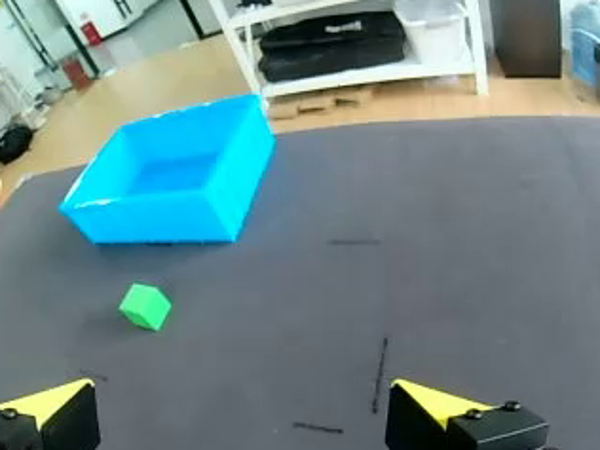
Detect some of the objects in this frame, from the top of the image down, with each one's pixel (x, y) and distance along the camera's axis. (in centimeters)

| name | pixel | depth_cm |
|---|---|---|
| black bag | [327, 44] | 169.8 |
| white metal shelf | [409, 69] | 158.9 |
| blue plastic bin | [188, 175] | 51.5 |
| green cube | [145, 306] | 35.3 |

